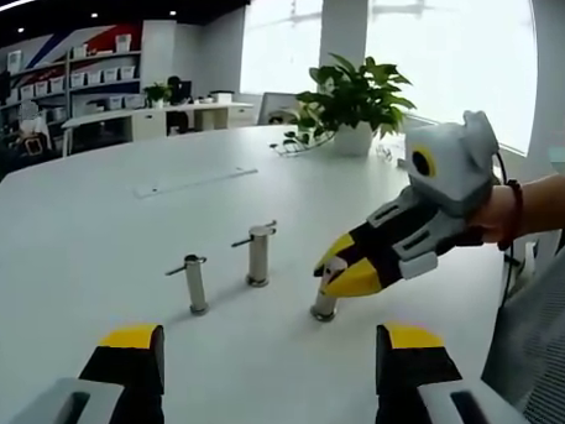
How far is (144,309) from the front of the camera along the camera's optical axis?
0.731ft

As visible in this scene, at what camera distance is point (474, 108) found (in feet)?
5.53

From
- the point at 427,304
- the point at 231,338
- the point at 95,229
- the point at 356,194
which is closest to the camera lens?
the point at 231,338

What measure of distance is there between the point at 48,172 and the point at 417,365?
0.94 metres

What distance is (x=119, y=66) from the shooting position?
3645 millimetres

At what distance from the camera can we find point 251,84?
3873 millimetres

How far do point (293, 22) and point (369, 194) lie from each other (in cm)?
352.0

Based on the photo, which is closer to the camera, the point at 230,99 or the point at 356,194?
the point at 356,194

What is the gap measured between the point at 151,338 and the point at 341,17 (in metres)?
3.22

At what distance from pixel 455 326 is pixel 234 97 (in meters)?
4.77

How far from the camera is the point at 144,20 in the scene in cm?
359.2

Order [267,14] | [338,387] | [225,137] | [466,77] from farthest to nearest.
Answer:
[267,14] > [466,77] > [225,137] > [338,387]

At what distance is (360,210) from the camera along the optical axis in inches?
18.95

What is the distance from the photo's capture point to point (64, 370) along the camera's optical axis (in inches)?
5.31

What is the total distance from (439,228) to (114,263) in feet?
1.16

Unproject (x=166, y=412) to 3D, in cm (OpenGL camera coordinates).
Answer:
(-8.2, -14.7, -13.6)

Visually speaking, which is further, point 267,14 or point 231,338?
point 267,14

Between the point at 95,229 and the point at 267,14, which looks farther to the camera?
the point at 267,14

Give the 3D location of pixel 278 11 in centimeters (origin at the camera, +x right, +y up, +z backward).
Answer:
(0.2, 298.5, -308.2)

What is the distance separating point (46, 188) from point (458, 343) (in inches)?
33.63

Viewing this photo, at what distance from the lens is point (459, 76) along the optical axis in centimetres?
168.2

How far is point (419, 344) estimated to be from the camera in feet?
0.28

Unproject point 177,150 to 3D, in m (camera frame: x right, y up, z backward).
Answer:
(-0.344, 0.206, -0.800)
